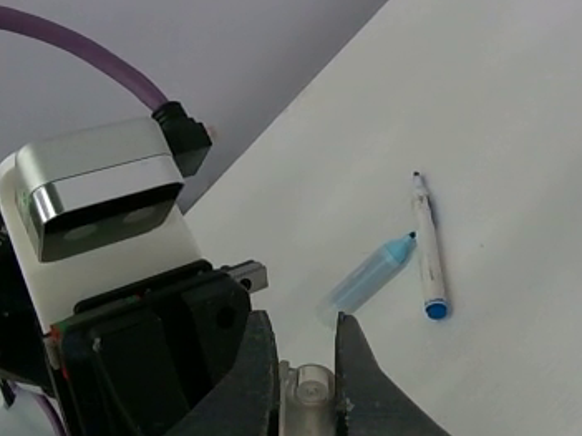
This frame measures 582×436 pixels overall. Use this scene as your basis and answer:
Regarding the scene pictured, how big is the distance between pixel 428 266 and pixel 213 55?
0.398 meters

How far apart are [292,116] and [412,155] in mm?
199

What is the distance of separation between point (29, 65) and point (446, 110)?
0.427 m

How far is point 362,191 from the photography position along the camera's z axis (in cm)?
58.4

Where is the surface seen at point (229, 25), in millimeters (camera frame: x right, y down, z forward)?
(-68, -215, 736)

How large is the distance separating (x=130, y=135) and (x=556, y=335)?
309mm

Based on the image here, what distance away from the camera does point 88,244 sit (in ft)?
0.670

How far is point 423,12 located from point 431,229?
0.912 feet

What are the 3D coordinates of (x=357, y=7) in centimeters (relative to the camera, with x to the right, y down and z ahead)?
(8.0, -25.0, 77.8)

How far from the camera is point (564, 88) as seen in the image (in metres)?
0.491

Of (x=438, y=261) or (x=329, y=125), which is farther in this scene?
(x=329, y=125)

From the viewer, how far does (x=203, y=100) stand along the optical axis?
77.2 cm

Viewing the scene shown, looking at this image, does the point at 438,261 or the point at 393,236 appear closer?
the point at 438,261

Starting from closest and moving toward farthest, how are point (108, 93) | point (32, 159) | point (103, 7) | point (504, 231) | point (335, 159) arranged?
1. point (32, 159)
2. point (504, 231)
3. point (335, 159)
4. point (103, 7)
5. point (108, 93)

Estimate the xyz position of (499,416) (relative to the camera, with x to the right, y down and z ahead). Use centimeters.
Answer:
(12.9, 12.3, 39.0)

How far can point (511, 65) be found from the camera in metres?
0.542

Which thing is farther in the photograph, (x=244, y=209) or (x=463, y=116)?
(x=244, y=209)

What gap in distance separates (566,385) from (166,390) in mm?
267

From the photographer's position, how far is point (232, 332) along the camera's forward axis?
21.6cm

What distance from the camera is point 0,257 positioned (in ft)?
0.851

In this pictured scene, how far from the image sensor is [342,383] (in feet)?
0.331

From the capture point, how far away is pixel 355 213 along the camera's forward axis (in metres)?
0.574

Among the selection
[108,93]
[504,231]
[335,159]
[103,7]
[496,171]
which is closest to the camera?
[504,231]
